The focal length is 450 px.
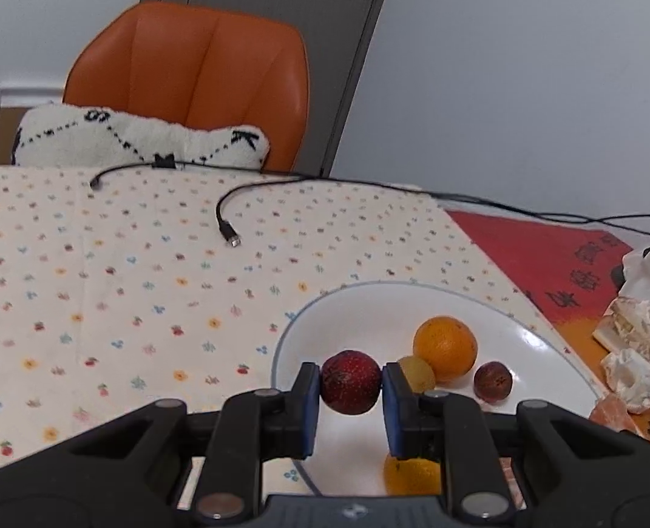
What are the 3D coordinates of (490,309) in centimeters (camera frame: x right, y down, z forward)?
(11.5, 3.2, 30.2)

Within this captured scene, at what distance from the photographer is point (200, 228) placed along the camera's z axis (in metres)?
0.371

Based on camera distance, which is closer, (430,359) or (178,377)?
(178,377)

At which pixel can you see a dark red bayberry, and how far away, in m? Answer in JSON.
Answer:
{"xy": [351, 382], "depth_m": 0.146}

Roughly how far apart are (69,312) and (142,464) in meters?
0.220

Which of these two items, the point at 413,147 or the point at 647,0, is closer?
the point at 647,0

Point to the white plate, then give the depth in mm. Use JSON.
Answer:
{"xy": [536, 344], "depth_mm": 285}

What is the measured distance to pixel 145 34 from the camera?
0.740m

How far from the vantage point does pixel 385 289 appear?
0.956 ft

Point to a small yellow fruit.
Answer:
[418, 372]

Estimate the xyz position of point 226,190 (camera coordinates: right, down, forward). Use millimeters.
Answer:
(-100, -74, 448)

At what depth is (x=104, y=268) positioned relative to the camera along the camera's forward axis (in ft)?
0.960

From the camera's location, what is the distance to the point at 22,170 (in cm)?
37.6

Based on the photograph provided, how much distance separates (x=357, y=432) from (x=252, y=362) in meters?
0.075

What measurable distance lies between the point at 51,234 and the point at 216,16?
0.671 m

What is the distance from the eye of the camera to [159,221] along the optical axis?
36.5 centimetres

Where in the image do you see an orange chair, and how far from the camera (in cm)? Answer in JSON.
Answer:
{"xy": [199, 73], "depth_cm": 79.5}

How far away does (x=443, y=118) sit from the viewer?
1253 millimetres

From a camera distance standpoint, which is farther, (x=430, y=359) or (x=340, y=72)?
(x=340, y=72)

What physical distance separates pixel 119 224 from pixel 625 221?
85.2 centimetres

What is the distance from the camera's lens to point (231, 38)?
77.6cm
